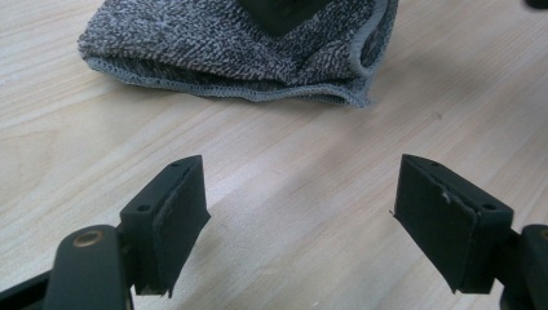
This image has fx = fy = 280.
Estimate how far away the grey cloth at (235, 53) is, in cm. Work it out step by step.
Physical span: about 14.9 cm
Edge pixels: (82, 53), (383, 53)
Apparent span = 383 - 82 = 301 px
Distance = focal length * physical span / apparent span = 280 * 14.9 / 301 = 13.9 cm
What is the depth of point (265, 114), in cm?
15.2
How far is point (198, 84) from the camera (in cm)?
14.8
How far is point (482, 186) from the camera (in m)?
0.151
